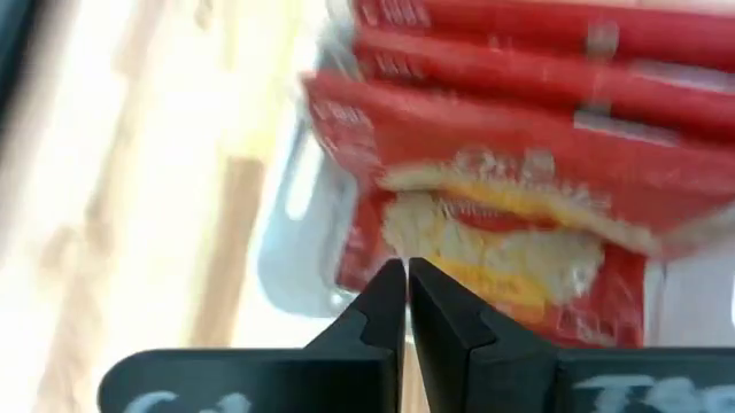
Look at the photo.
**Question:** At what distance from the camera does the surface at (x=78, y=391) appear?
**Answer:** 26.1 centimetres

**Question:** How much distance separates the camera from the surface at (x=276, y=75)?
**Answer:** 30.2 centimetres

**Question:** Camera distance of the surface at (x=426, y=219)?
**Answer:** 21.8 centimetres

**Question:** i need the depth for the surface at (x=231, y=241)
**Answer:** 27.2 centimetres

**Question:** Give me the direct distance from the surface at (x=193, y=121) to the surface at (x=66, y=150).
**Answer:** 11.3 centimetres

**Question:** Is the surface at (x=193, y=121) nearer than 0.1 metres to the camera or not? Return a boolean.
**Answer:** False

